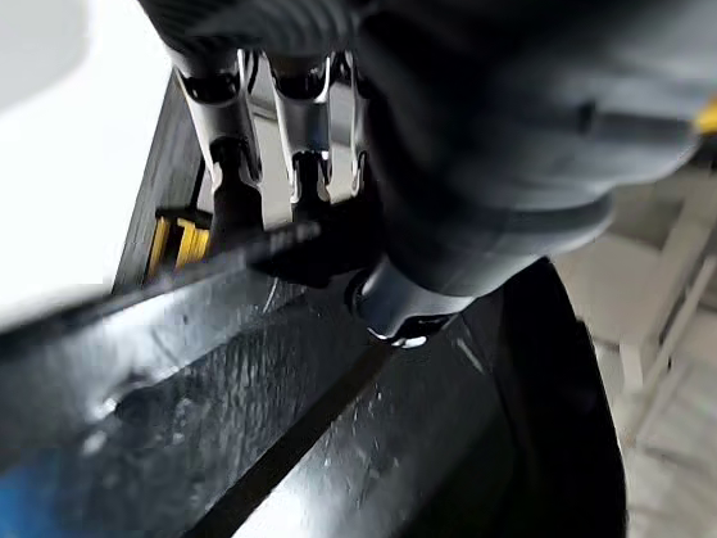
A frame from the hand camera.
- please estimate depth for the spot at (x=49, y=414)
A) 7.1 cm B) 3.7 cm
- A
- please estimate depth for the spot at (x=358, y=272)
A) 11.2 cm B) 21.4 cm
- A
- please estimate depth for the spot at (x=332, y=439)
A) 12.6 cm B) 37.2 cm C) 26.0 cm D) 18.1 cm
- A
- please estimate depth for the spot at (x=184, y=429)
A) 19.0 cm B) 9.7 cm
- B
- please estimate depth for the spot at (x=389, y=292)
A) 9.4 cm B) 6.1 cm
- A
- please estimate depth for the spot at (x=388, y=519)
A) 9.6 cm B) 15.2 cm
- B
